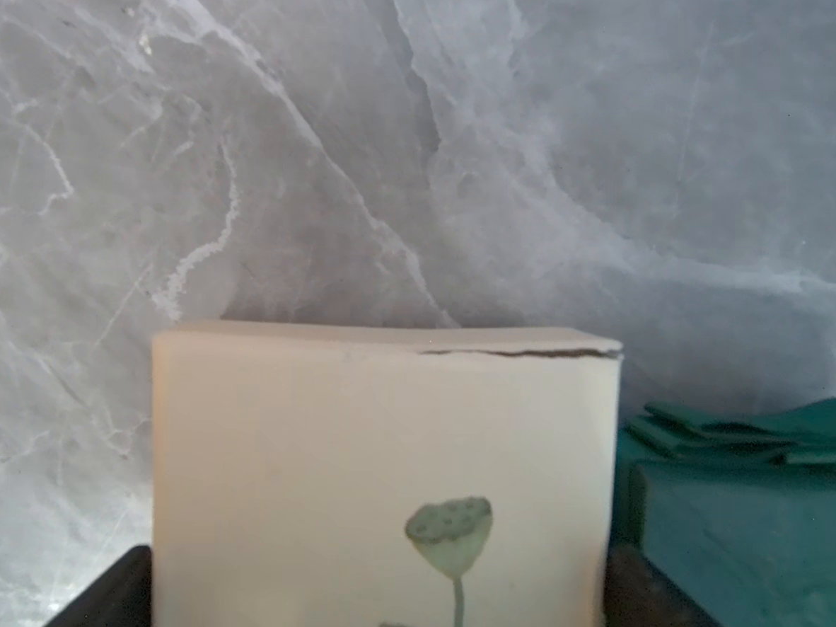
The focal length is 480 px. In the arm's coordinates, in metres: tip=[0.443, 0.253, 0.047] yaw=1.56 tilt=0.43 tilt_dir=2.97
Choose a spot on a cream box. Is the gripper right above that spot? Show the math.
Cream box: pixel (378, 437)
Going straight down, the gripper lands at: (383, 571)
Gap right in the picture ~ -0.002 m
Gap up in the picture ~ 0.028 m
Picture right, in the arm's axes = (cos(yaw), sin(yaw)) = (cos(1.56), sin(1.56)) = (0.011, 1.000)
Picture up, in the arm's axes = (-sin(yaw), cos(yaw)) = (-1.000, 0.011)
Move = gap right * picture right + gap up * picture up = -0.002 * (0.011, 1.000) + 0.028 * (-1.000, 0.011) = (-0.028, -0.002) m
Target = tip + move = (0.443, 0.253) + (-0.028, -0.002) = (0.415, 0.251) m
Length of the move = sqrt((-0.028)**2 + (-0.002)**2) = 0.028 m
Lined up (within 0.02 m)? 0.028 >= 0.02, so no
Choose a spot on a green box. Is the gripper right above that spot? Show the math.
Green box: pixel (818, 548)
Going straight down, the gripper lands at: (383, 571)
Gap right in the picture ~ 0.088 m
Gap up in the picture ~ 0.004 m
Picture right, in the arm's axes = (cos(yaw), sin(yaw)) = (cos(1.56), sin(1.56)) = (0.011, 1.000)
Picture up, in the arm's axes = (-sin(yaw), cos(yaw)) = (-1.000, 0.011)
Move = gap right * picture right + gap up * picture up = 0.088 * (0.011, 1.000) + 0.004 * (-1.000, 0.011) = (-0.003, 0.088) m
Target = tip + move = (0.443, 0.253) + (-0.003, 0.088) = (0.440, 0.341) m
Length of the move = sqrt((-0.003)**2 + 0.088**2) = 0.088 m
Lined up (within 0.02 m)? 0.088 >= 0.02, so no
